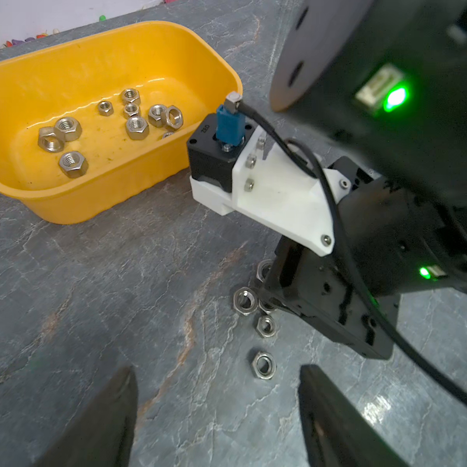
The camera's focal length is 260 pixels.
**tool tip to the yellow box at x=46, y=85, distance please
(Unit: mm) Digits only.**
327

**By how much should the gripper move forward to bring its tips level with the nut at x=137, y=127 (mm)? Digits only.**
268

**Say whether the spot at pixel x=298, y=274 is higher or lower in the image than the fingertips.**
higher

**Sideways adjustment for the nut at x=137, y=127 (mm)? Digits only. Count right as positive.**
-92

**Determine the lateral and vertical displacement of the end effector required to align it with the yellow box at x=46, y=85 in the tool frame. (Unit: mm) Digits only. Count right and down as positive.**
[-181, -91]

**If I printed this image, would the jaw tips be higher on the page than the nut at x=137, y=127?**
no

